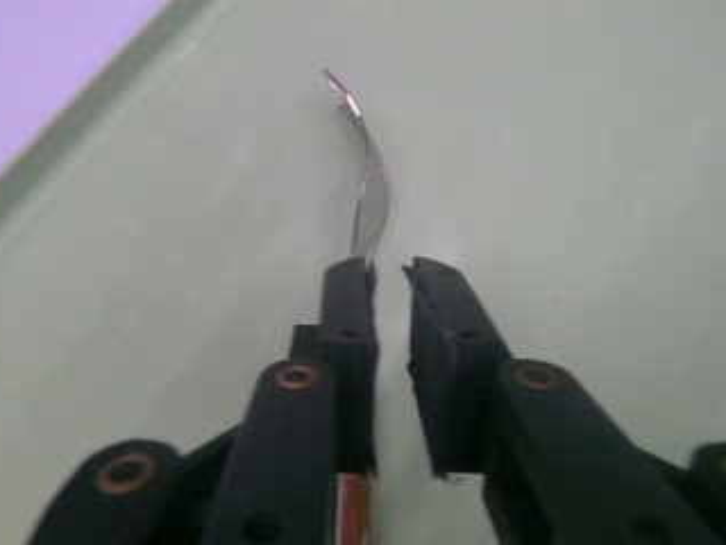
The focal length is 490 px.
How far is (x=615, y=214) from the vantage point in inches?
6.33

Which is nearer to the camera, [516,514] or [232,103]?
[516,514]

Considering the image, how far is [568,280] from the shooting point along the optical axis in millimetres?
154

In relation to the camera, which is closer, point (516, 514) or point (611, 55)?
point (516, 514)

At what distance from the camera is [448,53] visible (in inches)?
7.36

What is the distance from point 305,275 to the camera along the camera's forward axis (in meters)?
0.159

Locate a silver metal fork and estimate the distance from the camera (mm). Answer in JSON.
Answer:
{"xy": [368, 187], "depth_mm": 169}

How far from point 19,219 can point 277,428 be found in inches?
6.32

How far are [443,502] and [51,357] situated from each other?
0.421 ft

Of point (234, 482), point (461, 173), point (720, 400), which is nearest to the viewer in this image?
point (234, 482)

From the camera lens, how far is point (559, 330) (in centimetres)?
14.9

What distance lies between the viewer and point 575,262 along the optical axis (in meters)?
0.156

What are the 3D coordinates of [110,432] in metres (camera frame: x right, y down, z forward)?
(-0.076, 0.048, 0.144)

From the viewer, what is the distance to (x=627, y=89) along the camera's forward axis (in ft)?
0.580

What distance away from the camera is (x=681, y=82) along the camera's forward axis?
0.176 m

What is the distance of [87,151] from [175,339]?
84mm

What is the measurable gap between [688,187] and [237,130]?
0.154m

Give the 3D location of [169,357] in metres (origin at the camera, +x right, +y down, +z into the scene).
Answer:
(-0.061, 0.027, 0.151)
